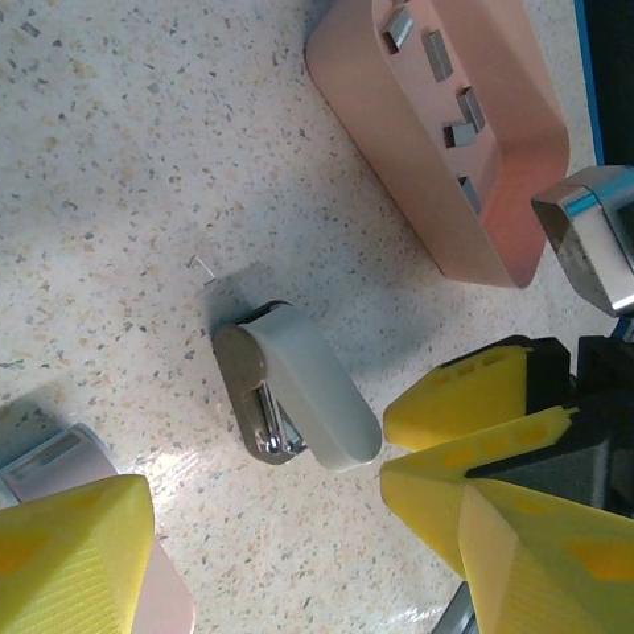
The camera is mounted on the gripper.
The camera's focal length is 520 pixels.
Query: How far ahead along the tool axis is the staples from the TCP?
Result: 26.0 cm.
Query: I need to center on the staples. Shift left or right?
Result: Right.
Query: Which one, up or down in the camera frame, makes the tool point straight at the staples?
Result: Up.
